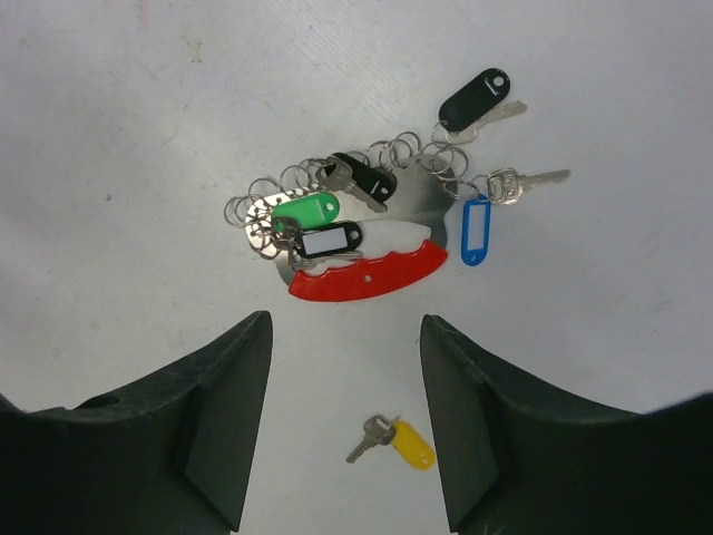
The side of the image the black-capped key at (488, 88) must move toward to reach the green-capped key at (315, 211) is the left.
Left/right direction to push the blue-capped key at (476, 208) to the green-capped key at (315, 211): left.
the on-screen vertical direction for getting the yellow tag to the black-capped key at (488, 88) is up
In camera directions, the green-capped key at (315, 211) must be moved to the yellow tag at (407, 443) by 6.9 centimetres to the right, 17.9 centimetres down and 4.5 centimetres forward.
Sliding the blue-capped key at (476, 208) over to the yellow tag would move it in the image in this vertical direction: down.
